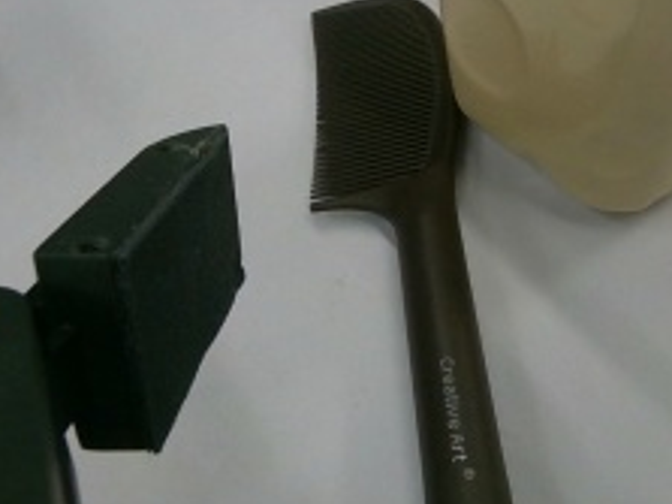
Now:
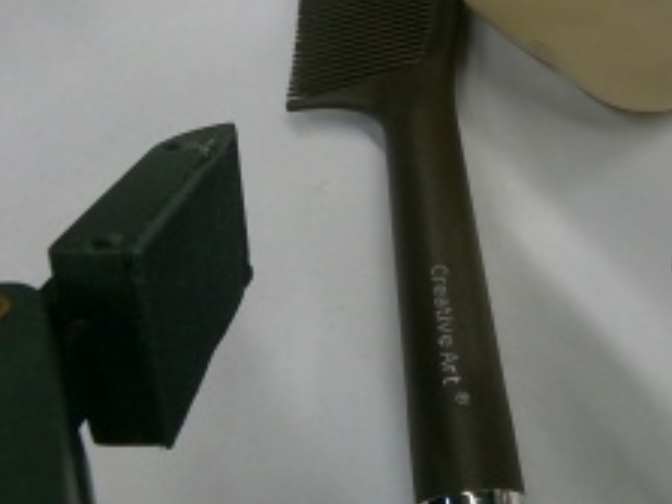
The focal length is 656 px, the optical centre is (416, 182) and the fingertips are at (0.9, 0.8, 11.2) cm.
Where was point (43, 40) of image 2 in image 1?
[89, 142]
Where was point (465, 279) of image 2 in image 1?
[468, 368]
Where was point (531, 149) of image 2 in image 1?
[524, 245]
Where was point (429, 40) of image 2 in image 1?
[432, 146]
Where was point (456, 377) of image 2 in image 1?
[463, 456]
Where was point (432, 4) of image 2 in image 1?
[434, 112]
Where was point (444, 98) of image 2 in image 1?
[447, 199]
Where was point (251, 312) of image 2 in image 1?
[284, 395]
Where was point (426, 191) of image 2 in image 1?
[434, 290]
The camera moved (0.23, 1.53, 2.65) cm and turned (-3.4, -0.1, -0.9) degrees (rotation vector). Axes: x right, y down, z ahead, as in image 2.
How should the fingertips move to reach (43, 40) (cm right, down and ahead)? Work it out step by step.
Match in image 1: (89, 142)
Lens distortion: small
Corrected for the turn = (89, 142) rotated by (3.4, 0.1, 0.9) degrees = (90, 98)
Parallax in y = 98 − 40 = 58 px
Pixels from centre = 98 − 182 = -84 px
Depth = (focal length × move down − pixels from centre × move ahead) ÷ parallax = (656 × 1.53 − (-84) × 2.65) ÷ 58 = (1003.68 − (-222.6)) ÷ 58 = 1226.28 ÷ 58 = 21.1 cm
Right of the camera = (x − centre x) × depth ÷ focal length = (43 − 416) × 21.1 ÷ 656 = -12.0 cm
Down from the camera = (y − centre y) × depth ÷ focal length = (40 − 182) × 21.1 ÷ 656 = -4.6 cm
Offset = (right, down, depth) − fingertips = (-12.0, -4.6, 21.1) − (0.9, 0.8, 11.2) = (-12.9, -5.4, 9.9) cm
Between the fingers? no
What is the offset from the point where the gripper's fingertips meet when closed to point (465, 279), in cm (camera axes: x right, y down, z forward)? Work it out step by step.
Match in image 1: (468, 368)
Lens distortion: small
Corrected for the turn = (468, 368) rotated by (3.4, 0.1, 0.9) degrees = (466, 327)
Parallax in y = 327 − 279 = 48 px
Pixels from centre = 327 − 182 = 145 px
Depth = (focal length × move down − pixels from centre × move ahead) ÷ parallax = (656 × 1.53 − 145 × 2.65) ÷ 48 = (1003.68 − 384.25) ÷ 48 = 619.43 ÷ 48 = 12.9 cm
Right of the camera = (x − centre x) × depth ÷ focal length = (465 − 416) × 12.9 ÷ 656 = 1.0 cm
Down from the camera = (y − centre y) × depth ÷ focal length = (279 − 182) × 12.9 ÷ 656 = 1.9 cm
Offset = (right, down, depth) − fingertips = (1.0, 1.9, 12.9) − (0.9, 0.8, 11.2) = (0.1, 1.1, 1.7) cm
Between the fingers? maybe
